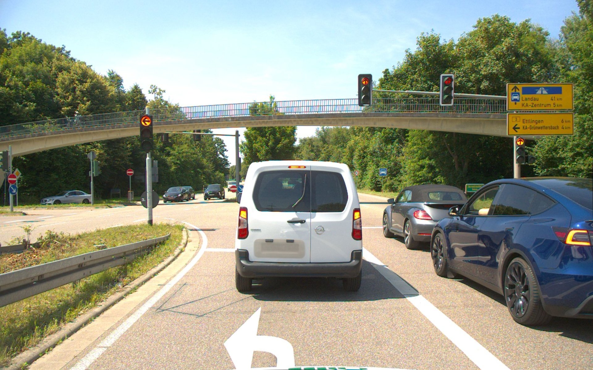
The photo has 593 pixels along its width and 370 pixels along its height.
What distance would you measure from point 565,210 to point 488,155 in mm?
43935

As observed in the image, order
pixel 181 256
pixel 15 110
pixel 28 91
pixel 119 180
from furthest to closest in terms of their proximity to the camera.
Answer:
pixel 119 180 > pixel 28 91 > pixel 15 110 > pixel 181 256

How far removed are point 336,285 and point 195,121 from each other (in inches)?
1333

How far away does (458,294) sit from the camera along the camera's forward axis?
6.86m

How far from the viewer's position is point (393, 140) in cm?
5867

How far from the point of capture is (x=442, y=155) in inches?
1621

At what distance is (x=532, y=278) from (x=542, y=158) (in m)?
29.2

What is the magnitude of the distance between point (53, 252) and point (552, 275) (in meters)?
7.98

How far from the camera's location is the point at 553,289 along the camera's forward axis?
501 cm

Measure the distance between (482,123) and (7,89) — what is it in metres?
46.2

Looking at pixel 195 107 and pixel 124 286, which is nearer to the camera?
pixel 124 286

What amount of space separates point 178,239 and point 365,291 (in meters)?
7.01

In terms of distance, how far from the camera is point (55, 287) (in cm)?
578

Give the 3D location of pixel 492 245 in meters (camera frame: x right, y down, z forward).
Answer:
(2.51, 0.80, 6.54)

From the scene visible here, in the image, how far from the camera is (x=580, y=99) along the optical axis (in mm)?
26334

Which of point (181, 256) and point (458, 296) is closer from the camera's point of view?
point (458, 296)

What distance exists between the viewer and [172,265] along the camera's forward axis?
30.1 ft

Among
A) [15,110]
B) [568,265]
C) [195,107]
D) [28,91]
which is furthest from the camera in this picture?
[28,91]

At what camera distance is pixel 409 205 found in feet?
40.1

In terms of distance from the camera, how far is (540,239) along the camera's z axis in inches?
208

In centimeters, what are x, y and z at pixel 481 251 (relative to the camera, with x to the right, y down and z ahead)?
(244, 89, 676)

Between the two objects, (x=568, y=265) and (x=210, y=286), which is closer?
(x=568, y=265)

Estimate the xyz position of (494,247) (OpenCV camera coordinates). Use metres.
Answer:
(2.49, 0.81, 6.44)
